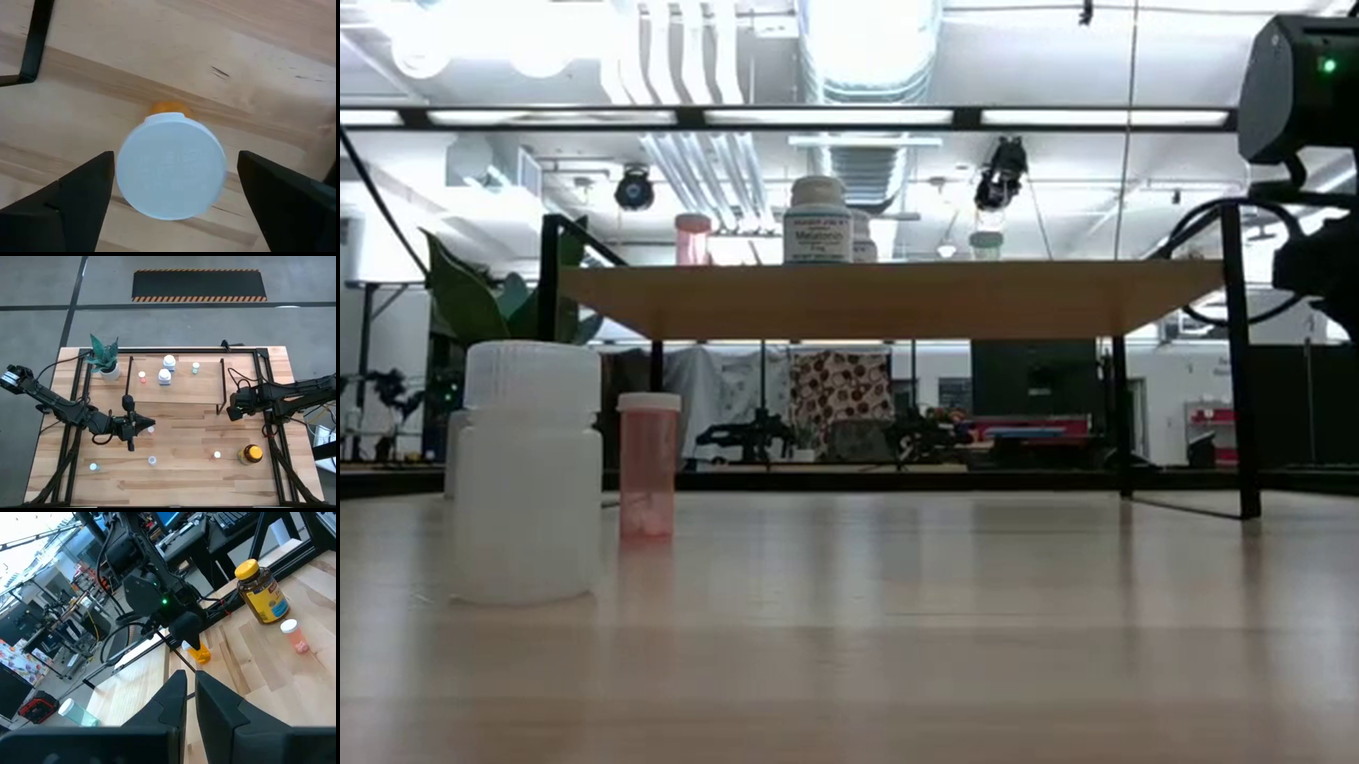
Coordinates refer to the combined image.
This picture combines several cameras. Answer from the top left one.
How far is the white cap at (171, 167) from where the fingertips are, in mm? 21
